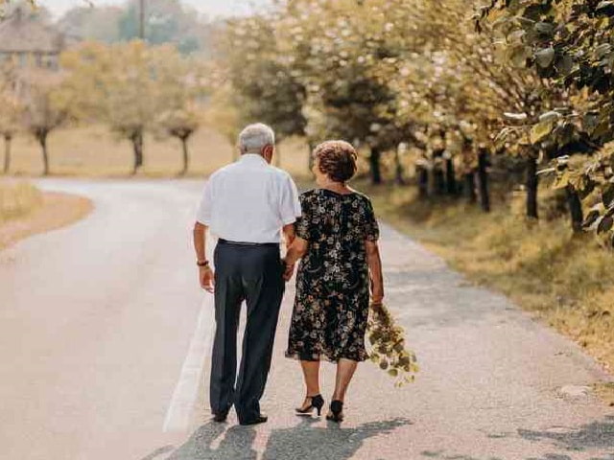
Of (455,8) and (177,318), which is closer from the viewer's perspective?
(177,318)

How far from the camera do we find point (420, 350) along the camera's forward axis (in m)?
9.97

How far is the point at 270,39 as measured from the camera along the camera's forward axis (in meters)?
47.8

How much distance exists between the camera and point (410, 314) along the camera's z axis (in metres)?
12.1

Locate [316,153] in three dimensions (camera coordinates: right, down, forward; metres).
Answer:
(0.06, -0.47, 7.19)

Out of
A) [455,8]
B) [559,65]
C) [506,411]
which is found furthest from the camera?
[455,8]

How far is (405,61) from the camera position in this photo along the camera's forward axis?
66.8ft

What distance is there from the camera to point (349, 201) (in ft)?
23.6

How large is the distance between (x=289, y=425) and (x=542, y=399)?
1930 mm

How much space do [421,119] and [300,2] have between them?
1813 centimetres

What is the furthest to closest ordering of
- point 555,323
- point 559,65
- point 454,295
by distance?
point 454,295, point 555,323, point 559,65

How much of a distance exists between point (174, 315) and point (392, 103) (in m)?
12.4

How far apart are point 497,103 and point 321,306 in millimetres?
11047

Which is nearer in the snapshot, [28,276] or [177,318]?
[177,318]

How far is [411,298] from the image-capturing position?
13.4m

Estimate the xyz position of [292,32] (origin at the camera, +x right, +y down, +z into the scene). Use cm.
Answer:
(-45, -605, 3556)

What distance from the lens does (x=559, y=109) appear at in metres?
7.16

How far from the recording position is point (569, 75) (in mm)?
6988

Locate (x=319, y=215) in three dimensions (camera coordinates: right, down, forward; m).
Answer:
(0.08, -0.09, 7.18)

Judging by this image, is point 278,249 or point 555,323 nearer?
point 278,249

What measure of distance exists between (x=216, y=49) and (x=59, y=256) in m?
42.2

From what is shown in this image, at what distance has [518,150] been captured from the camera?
1820 centimetres

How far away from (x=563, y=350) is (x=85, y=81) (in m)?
67.5
